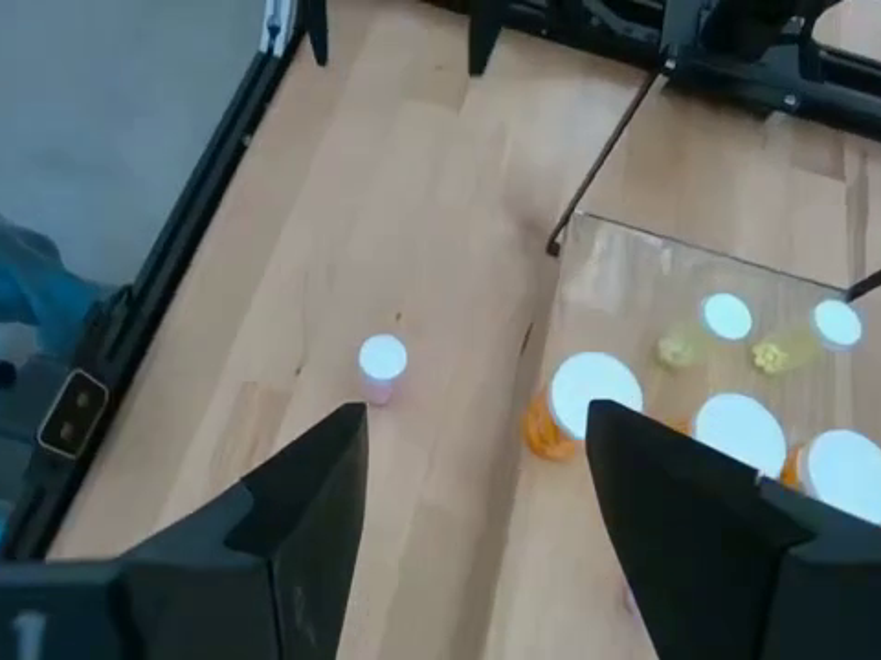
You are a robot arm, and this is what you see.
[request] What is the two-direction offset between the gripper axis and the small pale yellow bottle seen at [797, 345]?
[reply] Right 203 mm, then down 73 mm.
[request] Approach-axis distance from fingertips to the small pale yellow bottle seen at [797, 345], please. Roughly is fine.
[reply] Roughly 221 mm.
